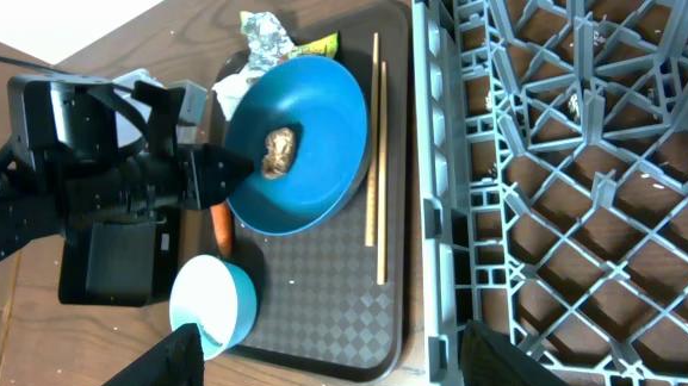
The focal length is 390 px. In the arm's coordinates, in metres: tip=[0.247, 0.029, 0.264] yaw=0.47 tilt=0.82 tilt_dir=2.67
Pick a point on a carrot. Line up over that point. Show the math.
Carrot: at (218, 231)
Spot straight below the gripper: (508, 312)
Error right in the image ≈ -0.341 m
Error up in the image ≈ 0.090 m
Image right, in the arm's axes = (cos(yaw), sin(yaw)) = (cos(0.47), sin(0.47)) = (0.892, 0.453)
Image up, in the arm's axes = (-sin(yaw), cos(yaw)) = (-0.453, 0.892)
Move = error right * image right + error up * image up = -0.341 * (0.892, 0.453) + 0.090 * (-0.453, 0.892) = (-0.345, -0.074) m
Goal = tip + move = (0.247, 0.029) + (-0.345, -0.074) = (-0.098, -0.045) m
Distance to move = sqrt((-0.345)^2 + (-0.074)^2) = 0.353 m
Lined up already (within 0.02 m)? 0.353 >= 0.02, so no
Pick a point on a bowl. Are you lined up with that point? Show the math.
Bowl: at (304, 97)
Spot straight below the gripper: (508, 312)
Error right in the image ≈ -0.210 m
Error up in the image ≈ 0.246 m
Image right, in the arm's axes = (cos(yaw), sin(yaw)) = (cos(0.47), sin(0.47)) = (0.892, 0.453)
Image up, in the arm's axes = (-sin(yaw), cos(yaw)) = (-0.453, 0.892)
Move = error right * image right + error up * image up = -0.210 * (0.892, 0.453) + 0.246 * (-0.453, 0.892) = (-0.299, 0.124) m
Goal = tip + move = (0.247, 0.029) + (-0.299, 0.124) = (-0.052, 0.153) m
Distance to move = sqrt((-0.299)^2 + 0.124^2) = 0.324 m
Lined up (within 0.02 m)? 0.324 >= 0.02, so no
